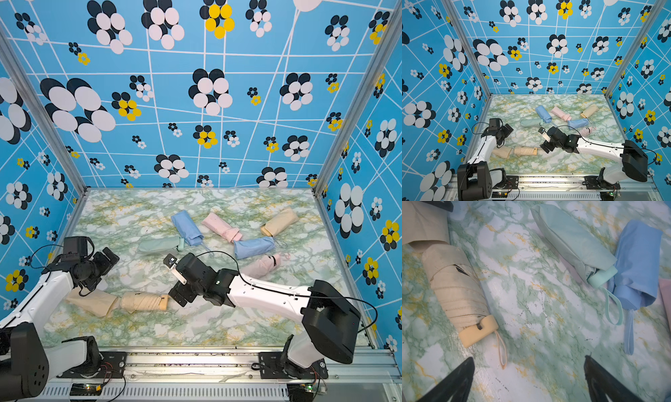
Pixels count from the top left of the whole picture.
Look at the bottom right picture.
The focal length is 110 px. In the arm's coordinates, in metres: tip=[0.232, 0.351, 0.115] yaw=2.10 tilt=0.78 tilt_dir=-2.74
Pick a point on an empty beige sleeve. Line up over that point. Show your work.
Empty beige sleeve: pixel (421, 227)
Spot straight below the gripper: (519, 350)
Gap right in the picture ≈ -0.178 m
Gap up in the picture ≈ 0.189 m
Picture right, in the arm's axes = (cos(yaw), sin(yaw)) = (cos(2.10), sin(2.10)) = (-0.505, 0.863)
Picture up, in the arm's axes = (-sin(yaw), cos(yaw)) = (-0.863, -0.505)
Move = gap right × picture right + gap up × picture up = -0.178 × (-0.505, 0.863) + 0.189 × (-0.863, -0.505) = (-0.073, -0.249) m
Goal = tip + move = (0.232, 0.351) + (-0.073, -0.249) = (0.159, 0.102) m
Length of the move = √((-0.073)² + (-0.249)²) = 0.259 m
Lined up before the move (within 0.02 m)? 0.259 ≥ 0.02, so no
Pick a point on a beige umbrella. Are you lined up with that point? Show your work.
Beige umbrella: pixel (458, 291)
Spot straight below the gripper: (519, 350)
Gap right in the picture ≈ -0.093 m
Gap up in the picture ≈ 0.077 m
Picture right, in the arm's axes = (cos(yaw), sin(yaw)) = (cos(2.10), sin(2.10)) = (-0.505, 0.863)
Picture up, in the arm's axes = (-sin(yaw), cos(yaw)) = (-0.863, -0.505)
Move = gap right × picture right + gap up × picture up = -0.093 × (-0.505, 0.863) + 0.077 × (-0.863, -0.505) = (-0.019, -0.119) m
Goal = tip + move = (0.232, 0.351) + (-0.019, -0.119) = (0.213, 0.232) m
Length of the move = √((-0.019)² + (-0.119)²) = 0.121 m
Lined up (within 0.02 m)? 0.121 ≥ 0.02, so no
